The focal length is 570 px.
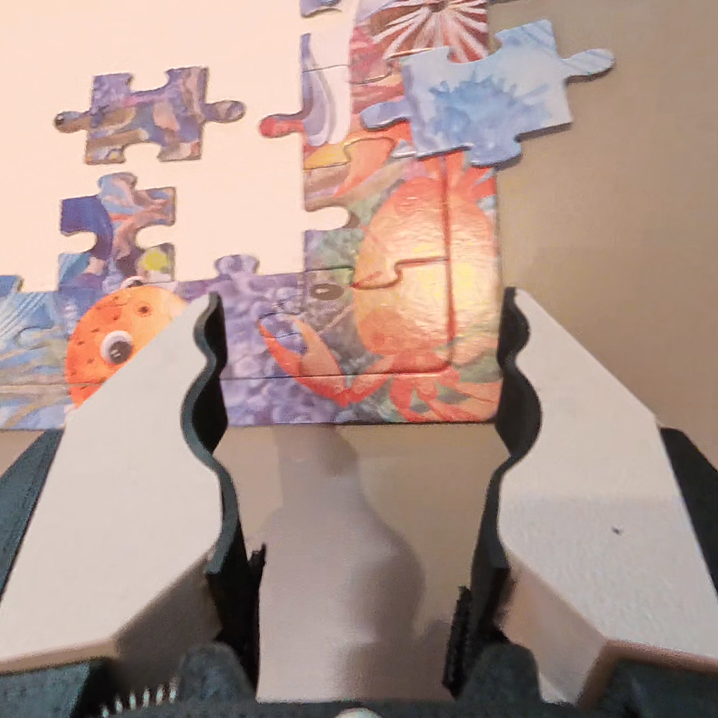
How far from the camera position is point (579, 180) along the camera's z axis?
166 mm

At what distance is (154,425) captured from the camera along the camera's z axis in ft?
0.298

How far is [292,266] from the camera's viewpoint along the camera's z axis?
186 millimetres

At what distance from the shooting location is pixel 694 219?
0.518 ft

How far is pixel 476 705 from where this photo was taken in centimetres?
5.2

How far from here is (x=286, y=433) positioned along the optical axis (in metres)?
0.180
